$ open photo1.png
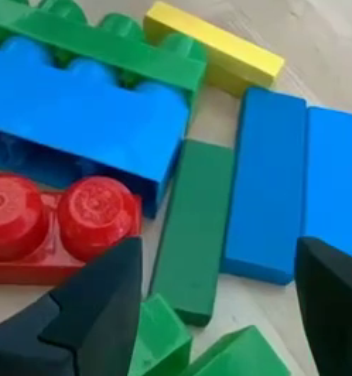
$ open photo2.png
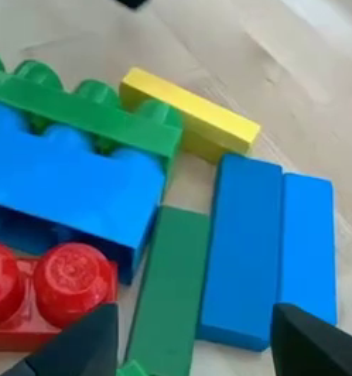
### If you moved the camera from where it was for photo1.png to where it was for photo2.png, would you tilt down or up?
up

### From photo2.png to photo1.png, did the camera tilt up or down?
down

